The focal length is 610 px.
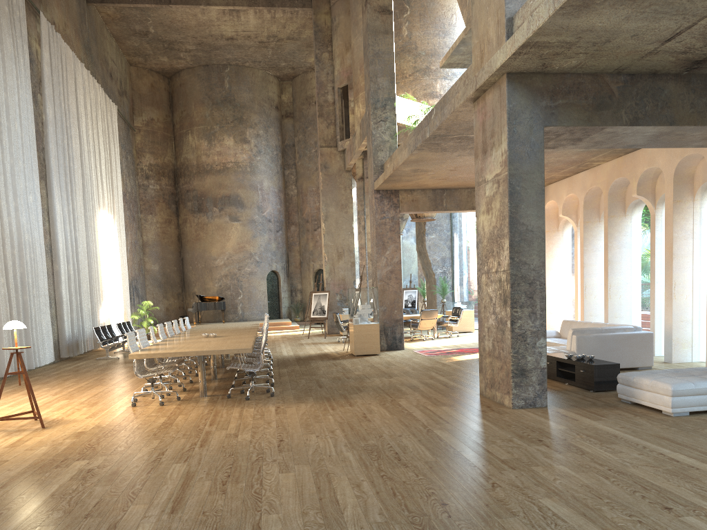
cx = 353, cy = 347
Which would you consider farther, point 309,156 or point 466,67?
point 309,156

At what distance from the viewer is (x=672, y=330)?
10496 millimetres

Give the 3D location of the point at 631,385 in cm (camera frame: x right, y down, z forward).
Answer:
(325, 45, 711)

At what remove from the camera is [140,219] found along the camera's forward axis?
1048 inches

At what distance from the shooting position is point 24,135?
1355 cm

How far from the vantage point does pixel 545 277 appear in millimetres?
7110

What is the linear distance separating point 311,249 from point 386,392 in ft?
67.8

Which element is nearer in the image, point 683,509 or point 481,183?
point 683,509

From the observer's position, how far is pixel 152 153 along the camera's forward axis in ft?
88.4

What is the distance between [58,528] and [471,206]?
41.7 ft

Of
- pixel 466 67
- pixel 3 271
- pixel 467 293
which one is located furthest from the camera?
pixel 467 293

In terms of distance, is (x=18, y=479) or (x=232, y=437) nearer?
(x=18, y=479)

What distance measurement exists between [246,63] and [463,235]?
532 inches

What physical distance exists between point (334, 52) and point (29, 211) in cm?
1197

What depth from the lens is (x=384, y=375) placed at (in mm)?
10458

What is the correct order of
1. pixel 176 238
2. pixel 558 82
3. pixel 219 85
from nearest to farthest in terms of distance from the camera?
pixel 558 82, pixel 219 85, pixel 176 238

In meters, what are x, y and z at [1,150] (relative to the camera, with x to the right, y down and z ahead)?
(-7.18, -4.00, 12.35)

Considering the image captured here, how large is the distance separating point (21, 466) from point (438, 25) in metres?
16.2

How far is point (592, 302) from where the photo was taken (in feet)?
44.0

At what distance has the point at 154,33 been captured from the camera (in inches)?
908

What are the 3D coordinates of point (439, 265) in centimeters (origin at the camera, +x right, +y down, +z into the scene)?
(303, -288, 2138)

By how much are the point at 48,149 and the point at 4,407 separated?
902cm

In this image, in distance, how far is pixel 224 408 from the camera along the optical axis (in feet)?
26.3
